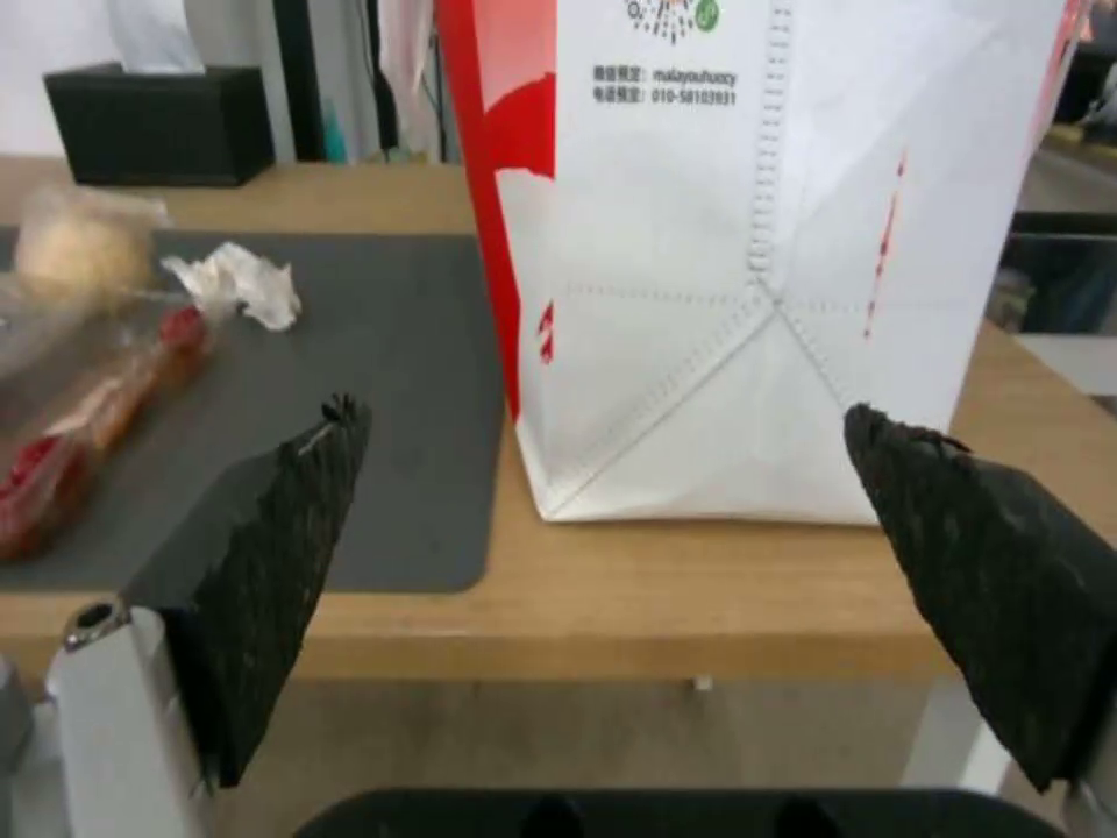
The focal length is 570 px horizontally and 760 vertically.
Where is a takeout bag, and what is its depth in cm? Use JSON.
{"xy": [745, 267], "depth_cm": 24.5}
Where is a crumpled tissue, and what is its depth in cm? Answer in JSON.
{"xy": [236, 282], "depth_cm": 43.8}
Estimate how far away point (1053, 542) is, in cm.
7.8
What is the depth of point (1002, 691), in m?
0.08
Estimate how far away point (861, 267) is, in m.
0.24
